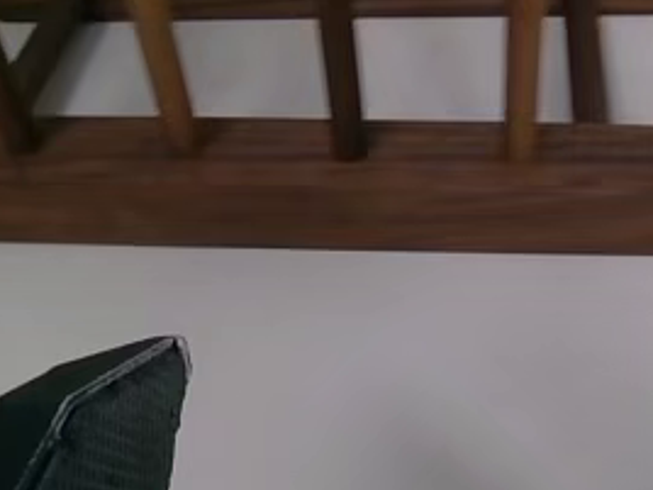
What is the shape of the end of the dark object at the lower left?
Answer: Tapered to a blunt point
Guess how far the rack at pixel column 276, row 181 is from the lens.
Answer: 21.5 centimetres
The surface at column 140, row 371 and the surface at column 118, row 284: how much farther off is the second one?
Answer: 13.4 centimetres
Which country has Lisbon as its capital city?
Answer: Lisbon is the capital city of Portugal.
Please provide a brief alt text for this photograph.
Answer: A brown wooden slatted structure stands on a pale surface, with a dark, pointed object at the lower left.
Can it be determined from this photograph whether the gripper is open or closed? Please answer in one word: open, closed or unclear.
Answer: Unclear
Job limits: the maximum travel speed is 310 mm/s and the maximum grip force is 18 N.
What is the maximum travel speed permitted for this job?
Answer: The maximum travel speed permitted is 310 mm/s.
